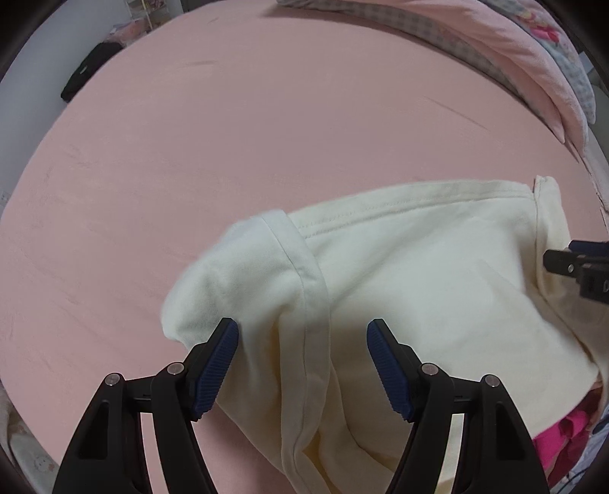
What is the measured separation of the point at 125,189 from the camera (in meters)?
0.144

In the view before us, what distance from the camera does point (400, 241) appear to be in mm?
133

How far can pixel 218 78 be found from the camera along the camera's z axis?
19.3cm

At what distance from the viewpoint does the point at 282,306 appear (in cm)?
11.6

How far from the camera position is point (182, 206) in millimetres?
139

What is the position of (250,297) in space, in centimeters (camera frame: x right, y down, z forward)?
(-2.6, 2.0, 11.6)

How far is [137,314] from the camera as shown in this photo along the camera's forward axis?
11.6 cm

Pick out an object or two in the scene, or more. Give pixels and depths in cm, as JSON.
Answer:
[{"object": "smooth pink bedsheet", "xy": [228, 133], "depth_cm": 16.1}]

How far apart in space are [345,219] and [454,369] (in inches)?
4.56

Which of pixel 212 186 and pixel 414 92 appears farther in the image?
pixel 414 92

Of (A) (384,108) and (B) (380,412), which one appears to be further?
(A) (384,108)

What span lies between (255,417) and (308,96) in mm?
249

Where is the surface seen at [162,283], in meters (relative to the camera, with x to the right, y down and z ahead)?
(-0.084, 0.015, 0.122)

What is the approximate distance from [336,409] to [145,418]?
12.1 cm

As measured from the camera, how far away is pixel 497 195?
14.7 cm

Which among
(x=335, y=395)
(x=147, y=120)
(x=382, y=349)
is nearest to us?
(x=382, y=349)

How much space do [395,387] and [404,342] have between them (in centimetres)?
5.4

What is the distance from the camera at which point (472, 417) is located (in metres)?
0.049
